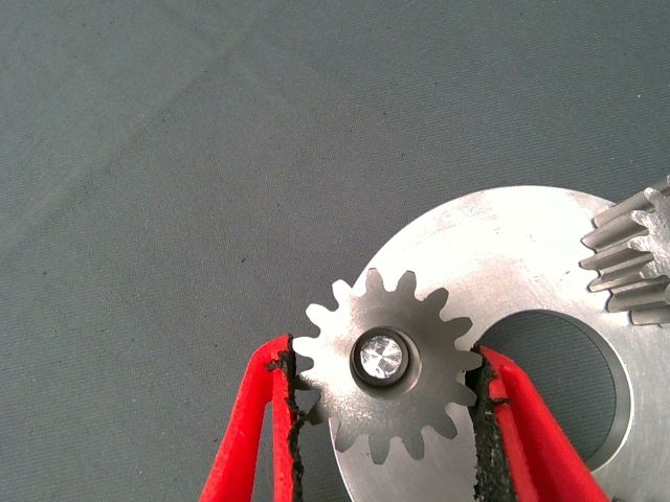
<question>Less than 0.068 meters from the camera: is that where the spot at pixel (225, 158) is? True or false?</question>
<answer>false</answer>
<question>The spot at pixel (39, 183) farther than the spot at pixel (92, 412) by? A rough figure will do. Tell me briefly.</question>
<answer>Approximately 0.02 meters.</answer>
<question>What depth does the camera see the planetary gear at (386, 364) at? A rough figure will do. Tell me briefly.</question>
<answer>Close to 0.09 meters.</answer>
<question>Distance, the spot at pixel (124, 176) to the planetary gear at (386, 364)? A rough figure will do. Tell me briefly.</question>
<answer>Close to 0.13 meters.</answer>
<question>Tell me: the spot at pixel (478, 390) or the spot at pixel (124, 176), which is nearer the camera? Tell me briefly.</question>
<answer>The spot at pixel (478, 390) is in front.</answer>
